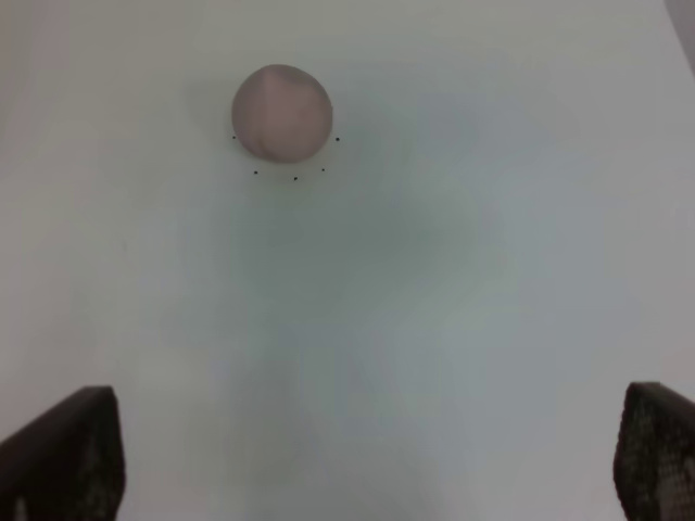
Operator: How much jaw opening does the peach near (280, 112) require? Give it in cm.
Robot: 6 cm
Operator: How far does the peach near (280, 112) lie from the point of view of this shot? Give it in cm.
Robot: 41 cm
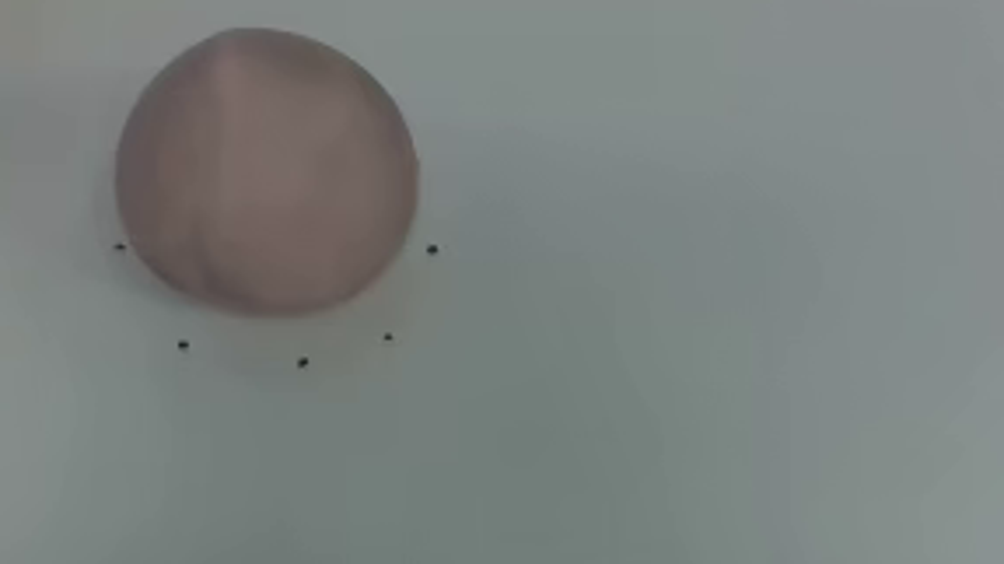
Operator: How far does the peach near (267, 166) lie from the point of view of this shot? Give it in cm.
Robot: 45 cm
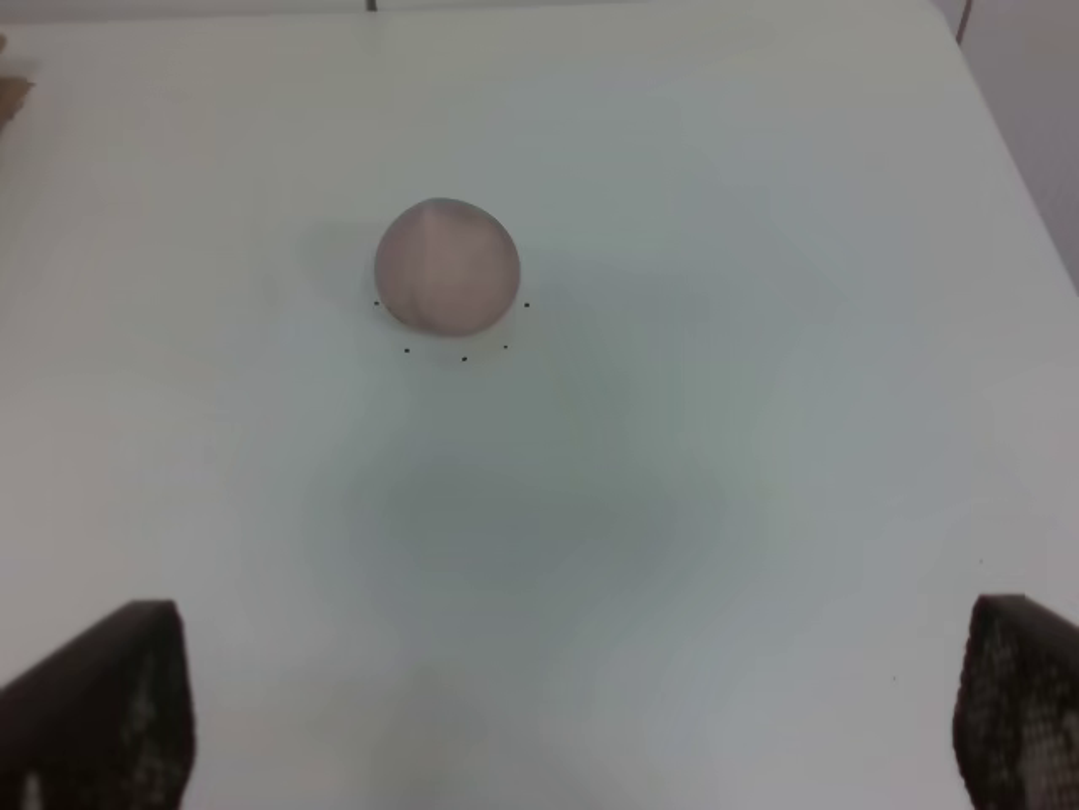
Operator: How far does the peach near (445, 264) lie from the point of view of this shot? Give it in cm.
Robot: 45 cm
